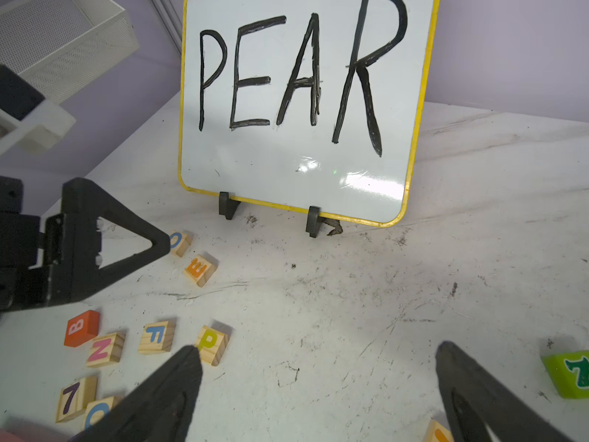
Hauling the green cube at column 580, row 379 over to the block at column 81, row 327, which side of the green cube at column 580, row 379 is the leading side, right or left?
left
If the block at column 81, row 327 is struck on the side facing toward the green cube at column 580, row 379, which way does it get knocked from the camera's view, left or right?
left
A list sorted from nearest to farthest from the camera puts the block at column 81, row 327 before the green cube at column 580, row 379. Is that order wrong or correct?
wrong
